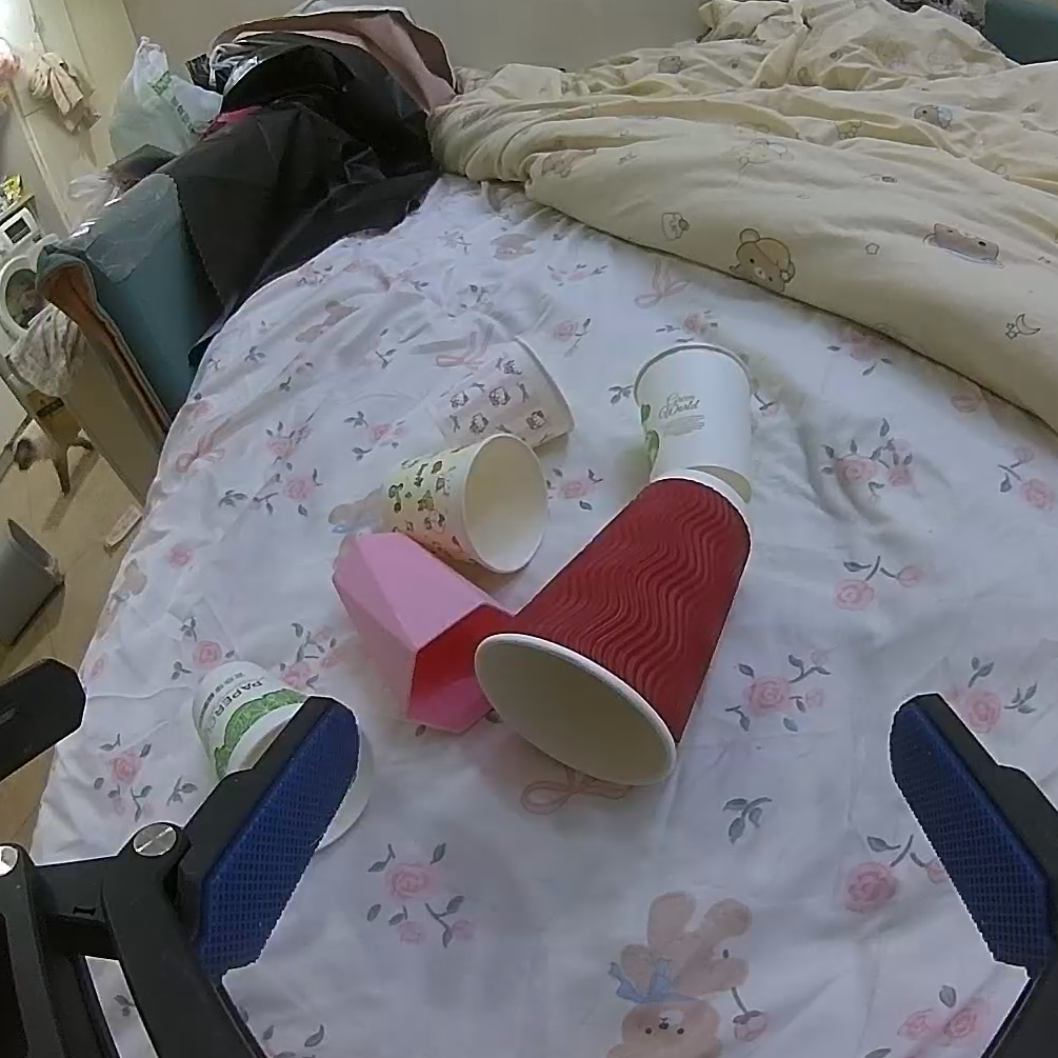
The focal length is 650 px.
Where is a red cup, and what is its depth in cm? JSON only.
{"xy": [599, 670], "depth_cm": 20.6}
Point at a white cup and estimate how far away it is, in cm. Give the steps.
Position in the image: (693, 394)
Edges: (641, 422), (752, 422)
Apparent size = 752 - 641 = 111 px
Real size ~ 6.0 cm
Distance from the camera = focal length * real size / apparent size = 650 * 6.0 / 111 = 35.1 cm
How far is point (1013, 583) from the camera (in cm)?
27.7
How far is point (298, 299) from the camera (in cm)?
59.2
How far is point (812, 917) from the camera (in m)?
0.205
